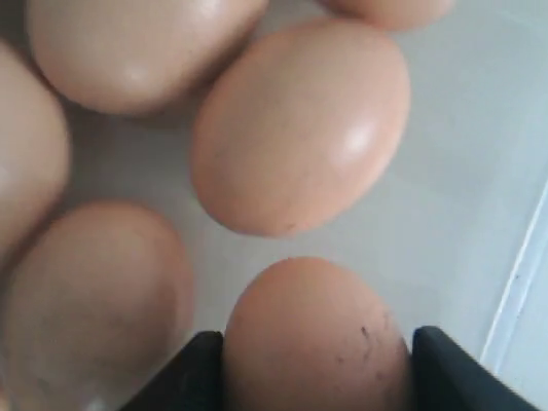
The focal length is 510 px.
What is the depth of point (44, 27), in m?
0.113
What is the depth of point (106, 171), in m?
0.156
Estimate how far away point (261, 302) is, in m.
0.104
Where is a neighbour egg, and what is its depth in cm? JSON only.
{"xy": [300, 129], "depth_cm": 11.2}
